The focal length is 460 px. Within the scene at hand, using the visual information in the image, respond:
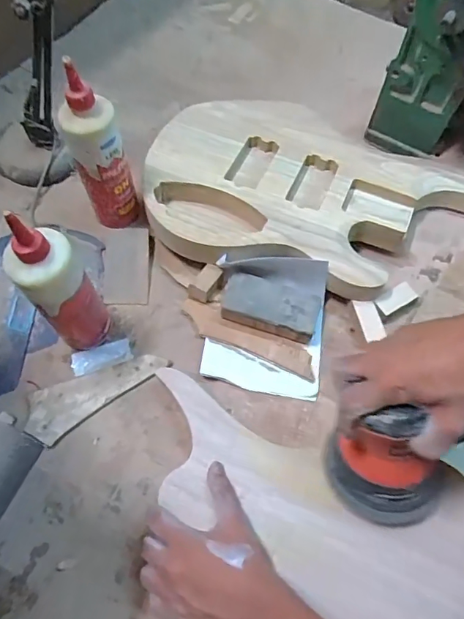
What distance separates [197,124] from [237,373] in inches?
15.16

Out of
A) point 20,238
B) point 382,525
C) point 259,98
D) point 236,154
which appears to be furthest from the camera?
point 259,98

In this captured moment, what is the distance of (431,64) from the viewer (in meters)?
0.62

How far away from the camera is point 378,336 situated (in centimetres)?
38.6

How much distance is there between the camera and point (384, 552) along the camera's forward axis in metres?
0.45

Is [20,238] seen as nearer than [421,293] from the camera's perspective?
Yes

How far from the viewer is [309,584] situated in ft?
1.43

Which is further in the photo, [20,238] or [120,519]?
[120,519]

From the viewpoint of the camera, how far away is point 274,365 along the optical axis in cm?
58.4

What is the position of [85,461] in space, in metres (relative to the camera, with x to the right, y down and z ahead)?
(-0.168, 0.174, 0.530)

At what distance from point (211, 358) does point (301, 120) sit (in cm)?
40.6

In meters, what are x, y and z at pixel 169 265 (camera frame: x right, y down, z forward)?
(-0.087, -0.060, 0.642)

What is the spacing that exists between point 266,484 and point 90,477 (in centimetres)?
20.1

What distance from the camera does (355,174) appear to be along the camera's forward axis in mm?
666

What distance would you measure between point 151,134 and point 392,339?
0.55 meters

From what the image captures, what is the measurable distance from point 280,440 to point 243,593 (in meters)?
0.18

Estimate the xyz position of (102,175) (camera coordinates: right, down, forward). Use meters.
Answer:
(-0.164, -0.169, 0.582)

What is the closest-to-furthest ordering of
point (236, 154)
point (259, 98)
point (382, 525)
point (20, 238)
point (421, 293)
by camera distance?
point (20, 238)
point (382, 525)
point (421, 293)
point (236, 154)
point (259, 98)

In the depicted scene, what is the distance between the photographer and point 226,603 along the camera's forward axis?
1.301ft

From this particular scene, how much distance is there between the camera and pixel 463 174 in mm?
680

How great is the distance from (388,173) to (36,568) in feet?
2.16

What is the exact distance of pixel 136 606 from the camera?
466mm

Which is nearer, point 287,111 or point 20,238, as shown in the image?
point 20,238
